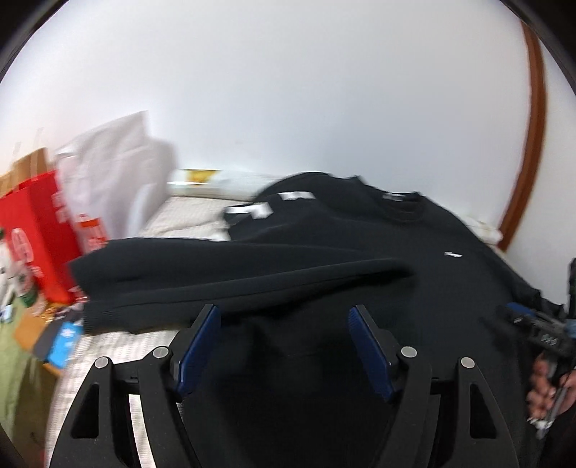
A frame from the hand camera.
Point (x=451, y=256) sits 306 mm from the camera.
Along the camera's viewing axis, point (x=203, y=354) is 84 mm out.
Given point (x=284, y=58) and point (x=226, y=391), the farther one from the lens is point (x=284, y=58).
